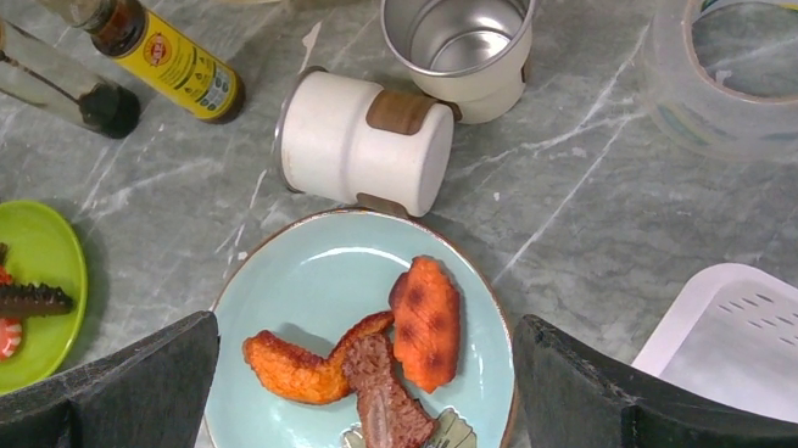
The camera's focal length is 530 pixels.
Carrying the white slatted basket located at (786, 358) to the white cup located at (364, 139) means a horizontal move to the left in the frame.
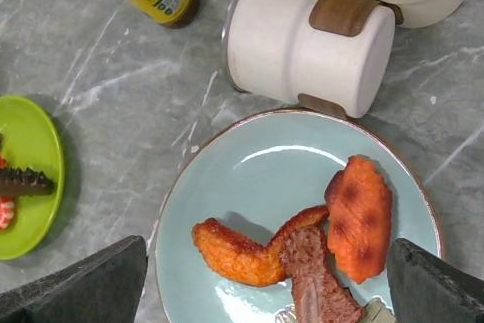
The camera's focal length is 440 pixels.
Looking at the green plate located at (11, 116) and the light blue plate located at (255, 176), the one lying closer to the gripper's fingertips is the light blue plate.
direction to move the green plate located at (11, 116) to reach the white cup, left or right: right
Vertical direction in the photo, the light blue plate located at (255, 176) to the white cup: up.
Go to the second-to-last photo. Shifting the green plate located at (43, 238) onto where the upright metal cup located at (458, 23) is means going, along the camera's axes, 31.8cm right, 12.6cm up and 10.0cm back.
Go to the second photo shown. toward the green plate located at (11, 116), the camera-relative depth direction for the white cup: farther
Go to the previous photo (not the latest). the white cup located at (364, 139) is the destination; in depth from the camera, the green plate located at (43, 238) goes closer
